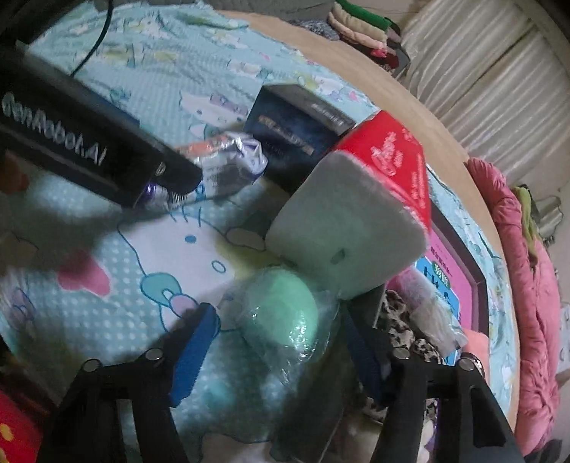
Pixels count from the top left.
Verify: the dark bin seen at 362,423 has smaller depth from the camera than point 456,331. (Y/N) Y
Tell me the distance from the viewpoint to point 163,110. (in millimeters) 180 millimeters
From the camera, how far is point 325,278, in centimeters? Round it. 15 centimeters
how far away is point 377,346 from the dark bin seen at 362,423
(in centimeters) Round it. 5 centimeters
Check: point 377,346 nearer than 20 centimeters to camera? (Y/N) Y
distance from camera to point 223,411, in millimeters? 93 millimeters
